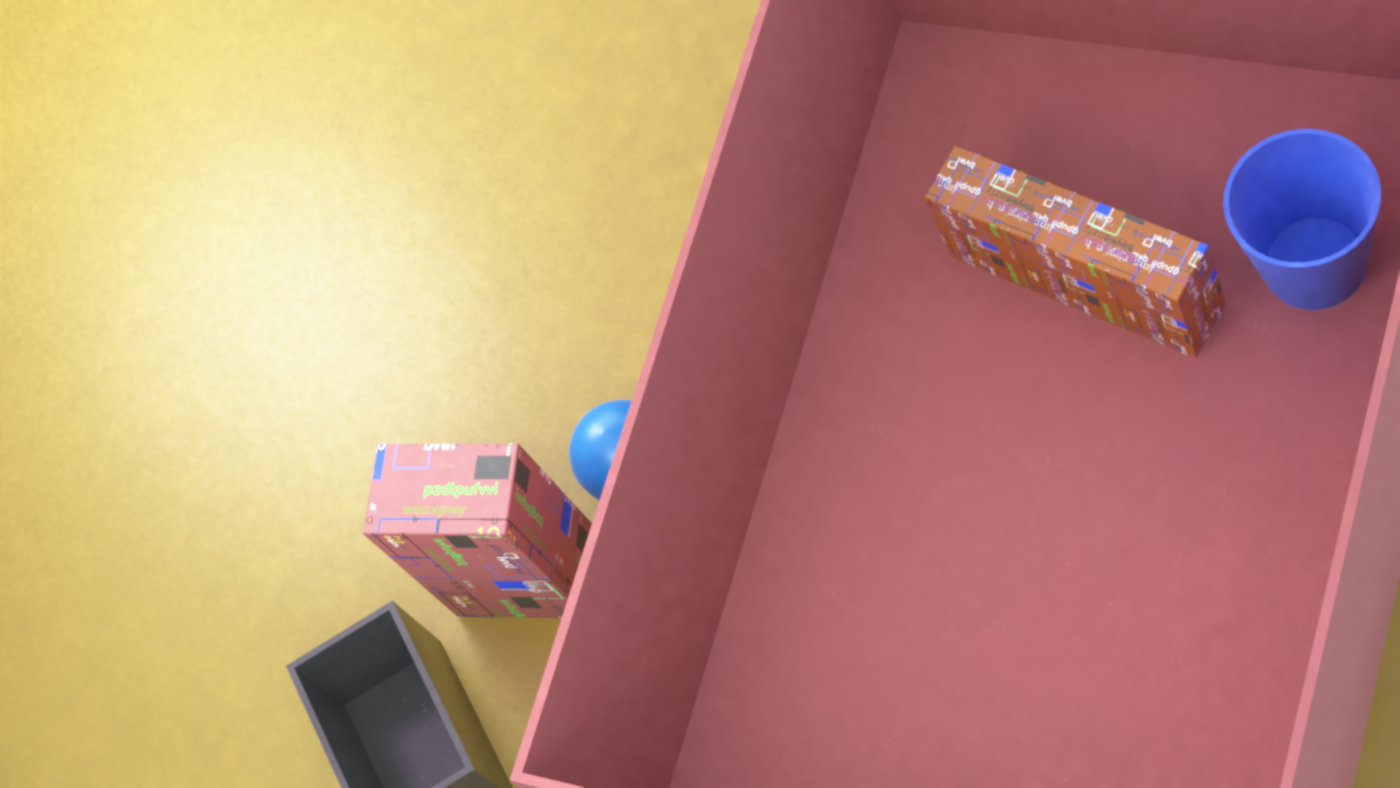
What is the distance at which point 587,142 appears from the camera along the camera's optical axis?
188.3 cm

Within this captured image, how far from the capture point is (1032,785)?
5.301ft

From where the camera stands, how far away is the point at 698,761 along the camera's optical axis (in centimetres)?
168.1

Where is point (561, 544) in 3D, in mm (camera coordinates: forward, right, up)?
(1694, -85, -92)

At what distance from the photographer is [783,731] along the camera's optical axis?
167.3 centimetres

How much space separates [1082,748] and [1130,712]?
35 millimetres

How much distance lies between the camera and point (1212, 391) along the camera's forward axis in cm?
167.9

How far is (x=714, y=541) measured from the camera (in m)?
1.682

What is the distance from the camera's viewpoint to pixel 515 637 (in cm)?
175.3

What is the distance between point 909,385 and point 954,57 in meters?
0.235

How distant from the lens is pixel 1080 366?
171.1cm

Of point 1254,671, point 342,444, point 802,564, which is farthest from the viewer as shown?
point 342,444

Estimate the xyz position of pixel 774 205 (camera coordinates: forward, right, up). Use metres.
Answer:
(1.683, 0.045, 0.115)

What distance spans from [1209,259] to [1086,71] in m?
0.208

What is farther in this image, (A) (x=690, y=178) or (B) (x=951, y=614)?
(A) (x=690, y=178)

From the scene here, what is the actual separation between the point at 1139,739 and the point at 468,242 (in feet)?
1.902

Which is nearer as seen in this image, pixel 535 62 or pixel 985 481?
pixel 985 481
